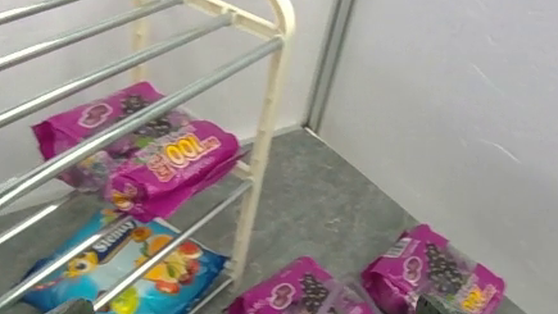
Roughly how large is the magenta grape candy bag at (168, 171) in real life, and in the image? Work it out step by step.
True size: about 13.5 cm
Endpoints: (118, 208), (225, 131)
Size in pixels = sqrt((225 - 118)^2 + (208 - 131)^2) = 132 px
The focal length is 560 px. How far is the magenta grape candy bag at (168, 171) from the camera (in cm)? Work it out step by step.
Distance from the camera = focal length * true size / size in pixels = 560 * 13.5 / 132 = 57.3 cm
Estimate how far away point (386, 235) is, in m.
0.884
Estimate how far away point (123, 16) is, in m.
0.478
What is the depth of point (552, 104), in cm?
72.0
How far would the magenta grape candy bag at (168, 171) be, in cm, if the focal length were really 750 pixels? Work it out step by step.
Distance from the camera = focal length * true size / size in pixels = 750 * 13.5 / 132 = 76.7 cm
